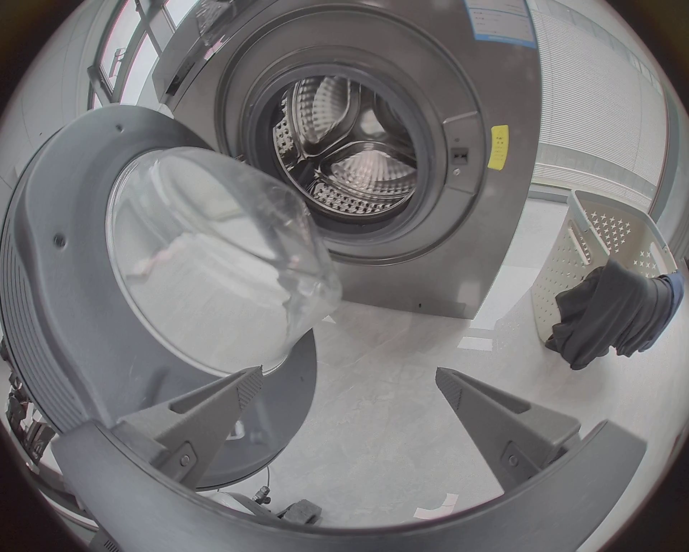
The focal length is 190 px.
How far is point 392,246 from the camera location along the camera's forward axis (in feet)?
1.192

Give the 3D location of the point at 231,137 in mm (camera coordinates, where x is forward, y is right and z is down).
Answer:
(260, -206, -253)

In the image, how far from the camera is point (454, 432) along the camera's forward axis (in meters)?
0.334

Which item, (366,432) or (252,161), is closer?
(252,161)

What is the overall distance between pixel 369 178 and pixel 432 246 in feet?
1.113

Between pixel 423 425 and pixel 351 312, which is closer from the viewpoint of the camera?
pixel 423 425

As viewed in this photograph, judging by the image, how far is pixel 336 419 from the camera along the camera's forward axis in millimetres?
447

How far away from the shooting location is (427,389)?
1.396 ft

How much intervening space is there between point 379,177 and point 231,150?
409 millimetres

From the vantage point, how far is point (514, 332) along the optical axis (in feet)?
1.366

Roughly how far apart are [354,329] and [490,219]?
0.494 m

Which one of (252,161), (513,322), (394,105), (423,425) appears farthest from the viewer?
(513,322)

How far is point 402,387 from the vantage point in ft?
1.477

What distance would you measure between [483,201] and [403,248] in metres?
0.170

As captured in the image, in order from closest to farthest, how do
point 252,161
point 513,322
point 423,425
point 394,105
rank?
point 394,105 < point 252,161 < point 423,425 < point 513,322

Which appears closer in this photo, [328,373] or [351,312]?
[328,373]

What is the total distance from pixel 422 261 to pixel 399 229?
0.297ft

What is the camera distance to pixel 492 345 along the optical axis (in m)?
0.424

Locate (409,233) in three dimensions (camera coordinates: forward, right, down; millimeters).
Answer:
(320, 117, -76)

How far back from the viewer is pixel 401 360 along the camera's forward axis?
497mm

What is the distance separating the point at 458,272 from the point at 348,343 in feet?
1.285

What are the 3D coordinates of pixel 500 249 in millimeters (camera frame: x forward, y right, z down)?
(262, 268, -44)

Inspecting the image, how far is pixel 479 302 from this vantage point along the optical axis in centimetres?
40.0
